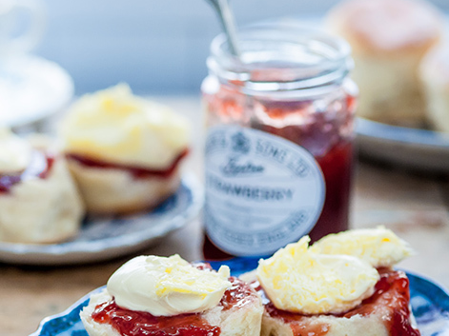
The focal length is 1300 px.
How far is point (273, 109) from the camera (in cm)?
54.6
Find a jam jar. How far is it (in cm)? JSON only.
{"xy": [277, 140], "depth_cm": 53.7}
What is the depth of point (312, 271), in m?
0.469
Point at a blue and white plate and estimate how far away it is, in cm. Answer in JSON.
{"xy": [97, 229], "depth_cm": 62.1}
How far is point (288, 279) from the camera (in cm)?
46.5
